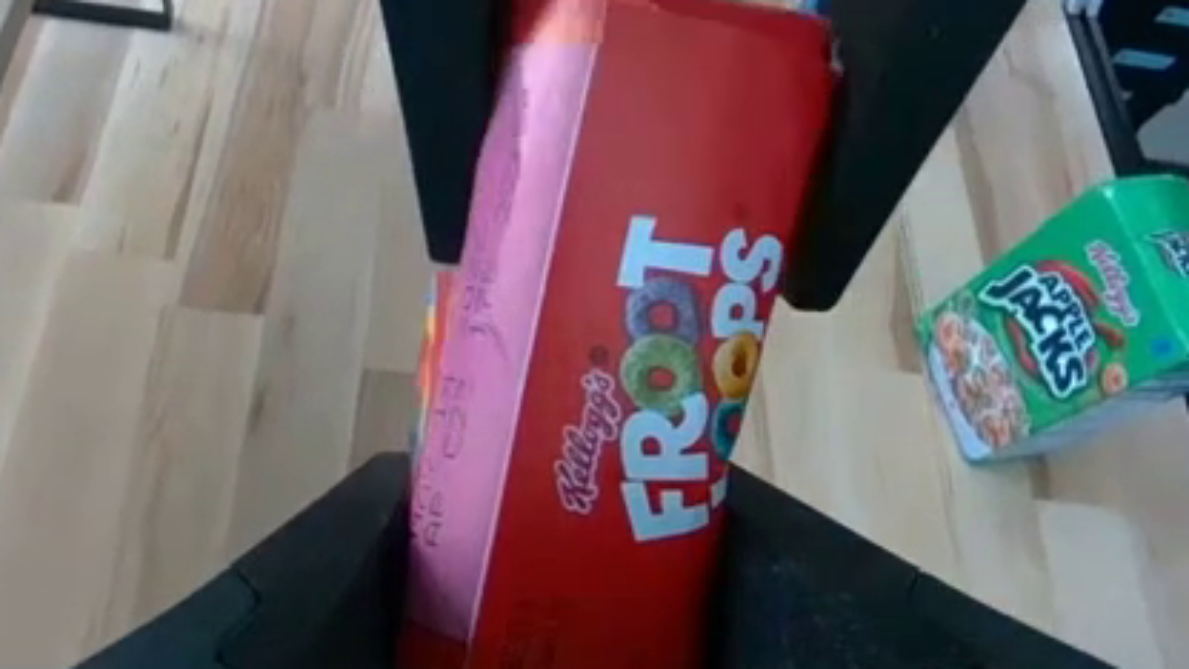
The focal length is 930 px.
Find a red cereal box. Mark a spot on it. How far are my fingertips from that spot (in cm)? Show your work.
Where the fingertips would meet: pixel (557, 498), depth ≈ 11.0 cm
Red cereal box: pixel (667, 87), depth ≈ 8.2 cm
Forward = object depth - fingertip depth = 8.2 - 11.0 = -2.8 cm
Right of the fingertips ≈ 0.7 cm
Down from the fingertips ≈ -4.1 cm
Straight-line distance = √(forward² + right² + down²) = √((-2.8)² + 0.7² + (-4.1)²) = 5.0 cm
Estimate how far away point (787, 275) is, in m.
0.096
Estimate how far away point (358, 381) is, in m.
0.399
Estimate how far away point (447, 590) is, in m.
0.083
